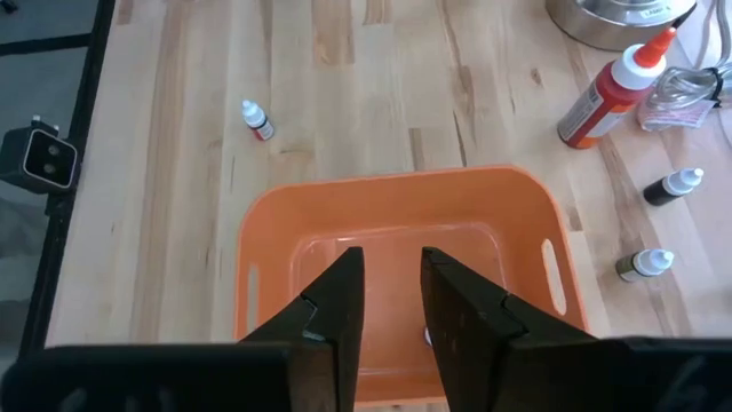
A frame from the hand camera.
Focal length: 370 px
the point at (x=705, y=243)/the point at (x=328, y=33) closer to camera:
the point at (x=705, y=243)
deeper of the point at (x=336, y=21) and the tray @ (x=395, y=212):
the point at (x=336, y=21)
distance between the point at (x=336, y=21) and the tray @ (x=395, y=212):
0.235 meters
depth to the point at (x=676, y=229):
0.300 meters
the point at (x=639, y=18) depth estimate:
0.331 meters
